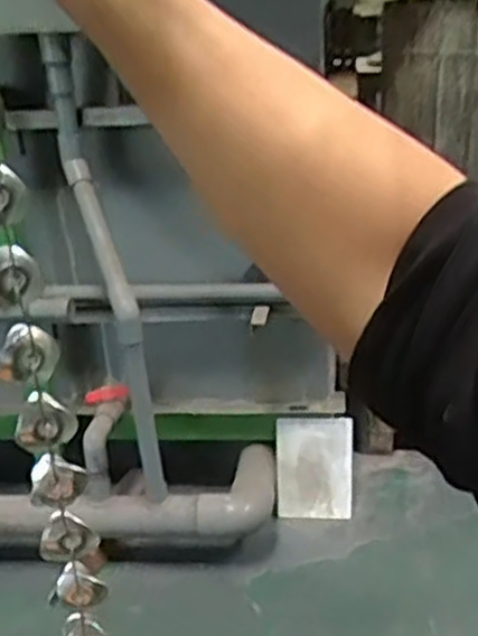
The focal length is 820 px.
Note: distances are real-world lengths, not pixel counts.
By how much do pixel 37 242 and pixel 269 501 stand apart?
973 mm

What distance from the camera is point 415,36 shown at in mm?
2362

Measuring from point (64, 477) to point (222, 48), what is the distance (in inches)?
11.91

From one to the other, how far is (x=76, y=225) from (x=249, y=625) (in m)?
1.148

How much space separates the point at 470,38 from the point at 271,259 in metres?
2.242

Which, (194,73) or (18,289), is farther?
(18,289)

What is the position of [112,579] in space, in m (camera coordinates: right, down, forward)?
(-0.352, 0.722, 2.209)

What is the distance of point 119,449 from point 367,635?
903 mm

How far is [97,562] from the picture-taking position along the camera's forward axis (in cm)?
224.6

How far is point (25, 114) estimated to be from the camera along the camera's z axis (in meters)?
2.121

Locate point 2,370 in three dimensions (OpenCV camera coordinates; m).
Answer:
(-0.144, 0.033, 0.508)

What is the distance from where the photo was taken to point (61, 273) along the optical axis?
2.394 metres

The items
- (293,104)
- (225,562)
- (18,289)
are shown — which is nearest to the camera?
(293,104)

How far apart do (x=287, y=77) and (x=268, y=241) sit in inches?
2.56

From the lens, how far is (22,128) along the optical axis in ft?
7.054

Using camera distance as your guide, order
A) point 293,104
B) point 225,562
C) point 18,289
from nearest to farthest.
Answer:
point 293,104 < point 18,289 < point 225,562

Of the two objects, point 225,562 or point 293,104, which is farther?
point 225,562

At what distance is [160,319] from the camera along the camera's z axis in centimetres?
232.4

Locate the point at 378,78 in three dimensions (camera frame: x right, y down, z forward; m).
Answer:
(0.427, -0.712, 2.610)

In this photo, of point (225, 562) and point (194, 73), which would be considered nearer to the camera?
point (194, 73)

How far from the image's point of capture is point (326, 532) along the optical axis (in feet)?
7.913

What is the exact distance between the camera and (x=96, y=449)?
2.217 meters

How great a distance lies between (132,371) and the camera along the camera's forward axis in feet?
7.041
